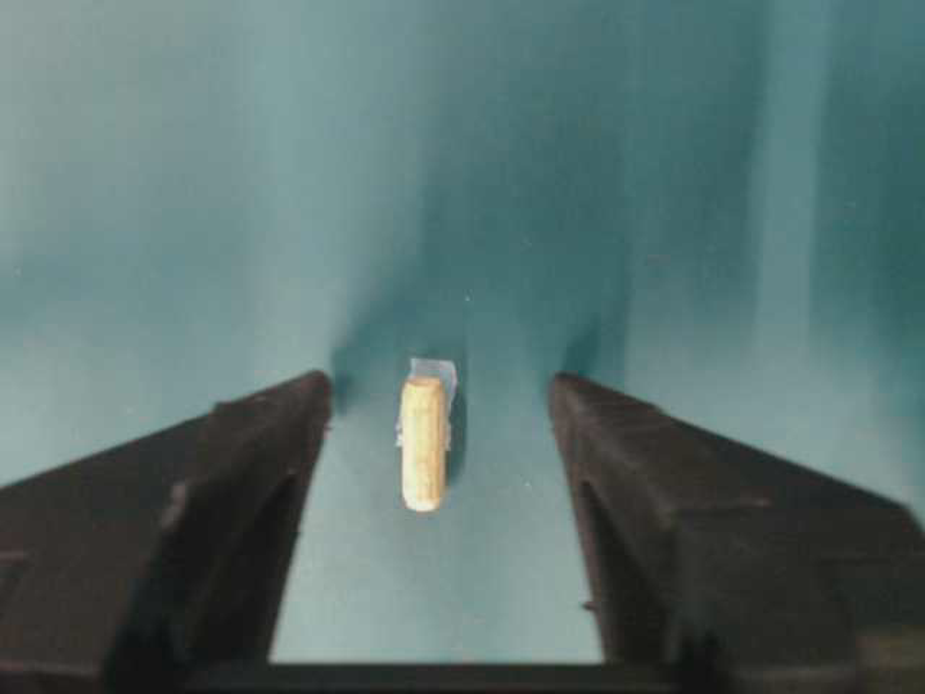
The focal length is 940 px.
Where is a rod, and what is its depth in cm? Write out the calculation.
Pixel: (422, 441)
Endpoints: (424, 378), (424, 511)
Size in pixels = 511 - 378 = 133 px
Actual size ≈ 2.6 cm
Depth = focal length * actual size / size in pixels = 940 * 2.6 / 133 = 18.4 cm
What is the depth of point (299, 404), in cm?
13.4
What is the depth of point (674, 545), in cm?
9.2
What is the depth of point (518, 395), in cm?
17.6
